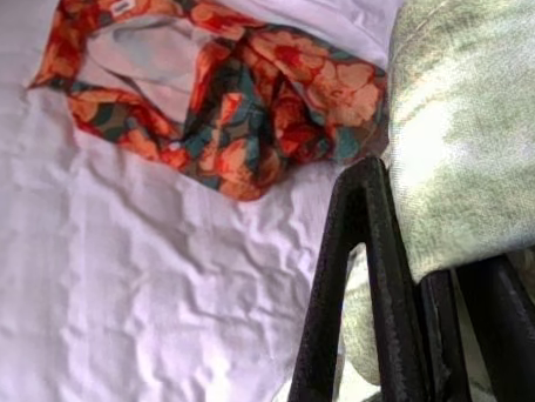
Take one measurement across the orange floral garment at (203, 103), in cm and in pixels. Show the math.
True span ≈ 20.2 cm
Endpoints: (174, 168), (243, 16)
Span in the image = √((243 − 174)² + (168 − 16)²) = 167 px
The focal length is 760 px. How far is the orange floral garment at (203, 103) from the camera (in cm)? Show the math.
Depth = focal length × true span ÷ span in the image = 760 × 20.2 ÷ 167 = 91.9 cm
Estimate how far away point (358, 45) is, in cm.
93.1
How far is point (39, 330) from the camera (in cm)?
74.3
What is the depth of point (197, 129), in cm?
89.1
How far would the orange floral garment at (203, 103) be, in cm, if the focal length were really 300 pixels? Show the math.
Depth = focal length × true span ÷ span in the image = 300 × 20.2 ÷ 167 = 36.3 cm
